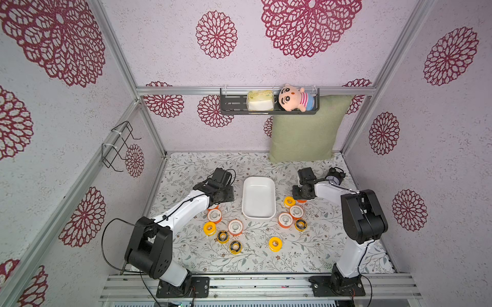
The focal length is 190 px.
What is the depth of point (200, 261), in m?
0.82
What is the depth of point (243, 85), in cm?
95.5
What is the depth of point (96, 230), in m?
0.72
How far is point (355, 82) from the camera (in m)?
0.96
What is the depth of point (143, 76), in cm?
90.8
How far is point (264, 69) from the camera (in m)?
0.90
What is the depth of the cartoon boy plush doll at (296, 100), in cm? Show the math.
Endpoints: (278, 94), (314, 105)
Actual size ≈ 17.3 cm
Apparent size = sqrt((314 - 278)^2 + (105 - 94)^2) = 38 px
Distance = focal length * actual size / apparent size = 190 * 17.3 / 38 = 86.5 cm
